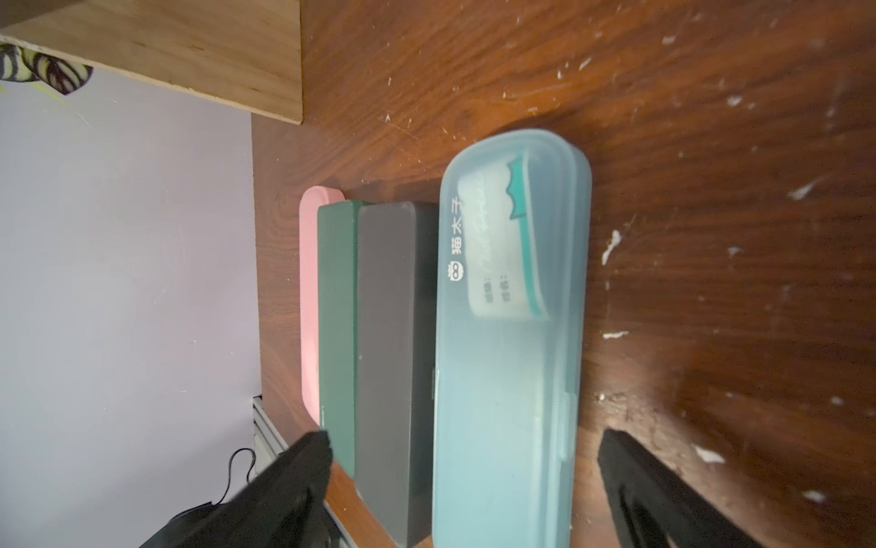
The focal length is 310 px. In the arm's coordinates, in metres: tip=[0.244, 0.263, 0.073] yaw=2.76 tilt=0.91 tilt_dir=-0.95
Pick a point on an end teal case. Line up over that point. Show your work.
End teal case: at (515, 185)
Going straight down, the gripper lands at: (543, 412)
Error right in the picture: about -0.013 m
Error up in the picture: about 0.086 m
Picture right, in the arm's axes = (cos(yaw), sin(yaw)) = (cos(2.76), sin(2.76)) = (-0.928, 0.372)
Picture up, in the arm's axes = (-sin(yaw), cos(yaw)) = (-0.372, -0.928)
Move = error right * picture right + error up * picture up = -0.013 * (-0.928, 0.372) + 0.086 * (-0.372, -0.928) = (-0.020, -0.085) m
Target = tip + move = (0.244, 0.263) + (-0.020, -0.085) = (0.224, 0.178) m
Length of the move = sqrt((-0.020)^2 + (-0.085)^2) = 0.087 m
Already lined up (within 0.02 m)? 0.087 >= 0.02, so no
